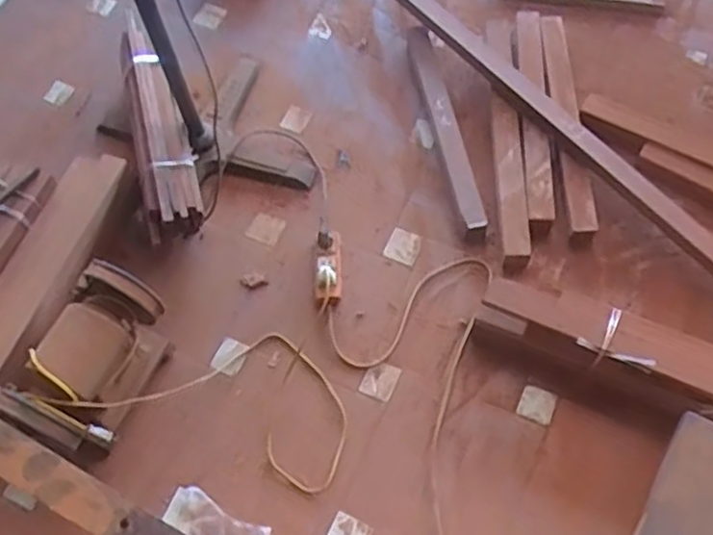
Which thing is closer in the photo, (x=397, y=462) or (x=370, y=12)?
(x=397, y=462)

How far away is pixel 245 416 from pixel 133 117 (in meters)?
0.743

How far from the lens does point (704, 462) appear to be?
1.809 ft

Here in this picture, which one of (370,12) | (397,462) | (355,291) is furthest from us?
(370,12)

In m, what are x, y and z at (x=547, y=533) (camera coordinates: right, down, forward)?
(0.349, 0.485, 1.341)

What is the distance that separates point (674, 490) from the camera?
0.543m

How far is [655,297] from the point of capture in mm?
1564

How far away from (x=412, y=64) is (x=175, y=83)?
0.603 metres

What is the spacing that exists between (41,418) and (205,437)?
0.315 m

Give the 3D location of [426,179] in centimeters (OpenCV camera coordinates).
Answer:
(16.4, -20.5, 171.6)

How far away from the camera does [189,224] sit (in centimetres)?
159.0

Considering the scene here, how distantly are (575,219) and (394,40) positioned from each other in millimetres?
684

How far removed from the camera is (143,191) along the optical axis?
5.320ft

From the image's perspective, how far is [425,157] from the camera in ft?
5.730

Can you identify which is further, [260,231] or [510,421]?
[260,231]

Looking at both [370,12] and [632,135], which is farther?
[370,12]

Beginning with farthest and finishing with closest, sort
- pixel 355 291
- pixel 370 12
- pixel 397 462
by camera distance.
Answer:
pixel 370 12, pixel 355 291, pixel 397 462

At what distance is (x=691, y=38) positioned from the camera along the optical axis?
187.6cm

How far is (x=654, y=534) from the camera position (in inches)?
20.92

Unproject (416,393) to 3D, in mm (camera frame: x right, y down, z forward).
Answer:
(120, 254, 1486)

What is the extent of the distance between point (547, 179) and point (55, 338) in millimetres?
1064

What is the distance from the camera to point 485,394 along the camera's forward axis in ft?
4.850

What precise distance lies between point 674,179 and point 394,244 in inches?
25.77
